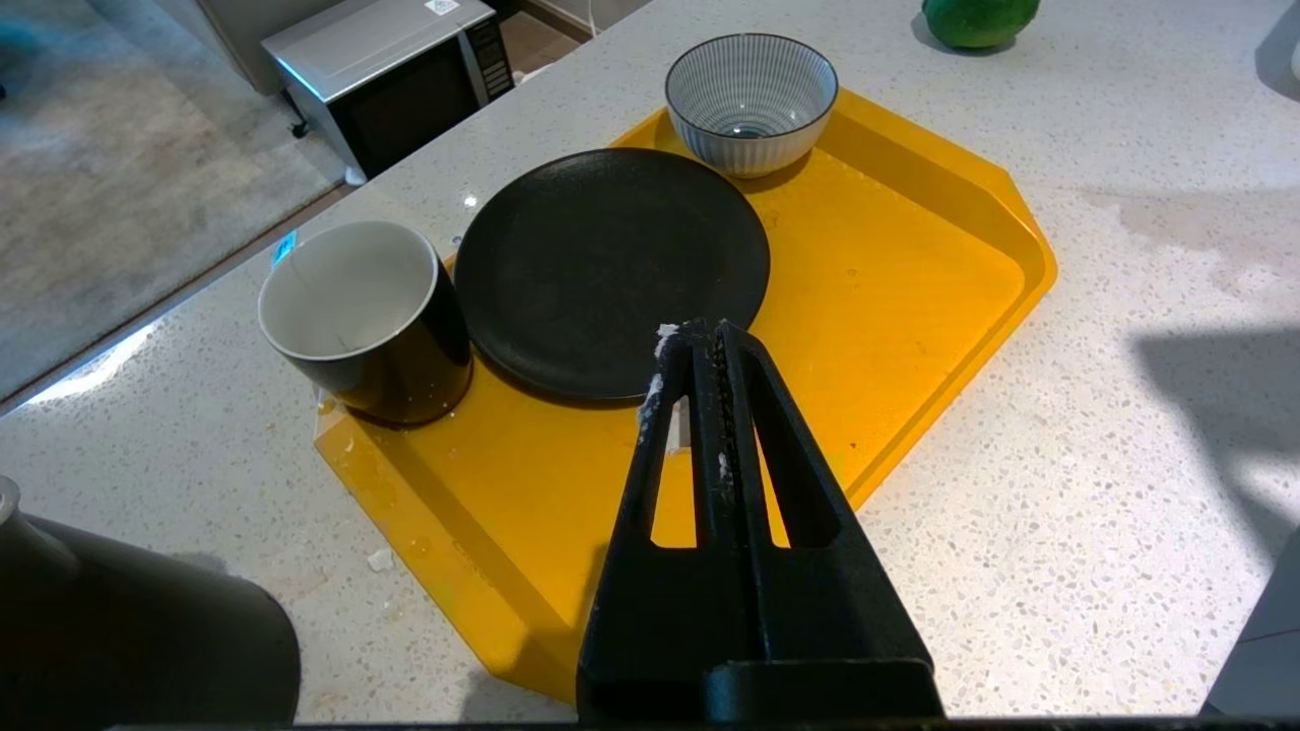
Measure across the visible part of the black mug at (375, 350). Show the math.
True size ≈ 11.4 cm
Endpoints: (323, 233), (409, 425)
Size in pixels = √((409 - 323)² + (425 - 233)²) = 210 px
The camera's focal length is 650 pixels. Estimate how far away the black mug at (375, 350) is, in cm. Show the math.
Distance from the camera = focal length × true size / size in pixels = 650 × 11.4 / 210 = 35.3 cm
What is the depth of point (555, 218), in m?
0.45
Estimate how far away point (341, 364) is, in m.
0.31
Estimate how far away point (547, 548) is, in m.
0.35
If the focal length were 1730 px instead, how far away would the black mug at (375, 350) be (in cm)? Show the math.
Distance from the camera = focal length × true size / size in pixels = 1730 × 11.4 / 210 = 93.9 cm
